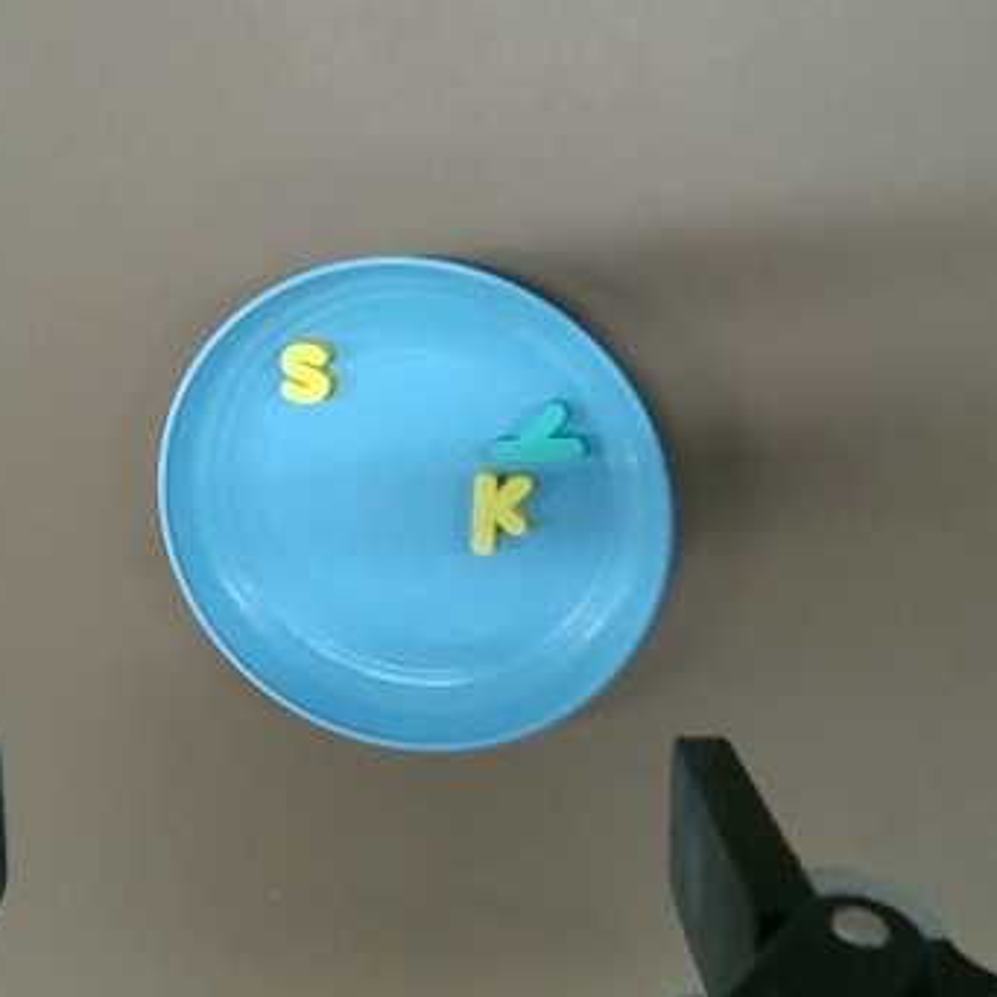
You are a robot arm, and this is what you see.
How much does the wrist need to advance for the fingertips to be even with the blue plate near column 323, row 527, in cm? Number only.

28.8

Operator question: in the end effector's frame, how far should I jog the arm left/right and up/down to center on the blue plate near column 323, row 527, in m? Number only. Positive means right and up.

[-0.026, -0.041]

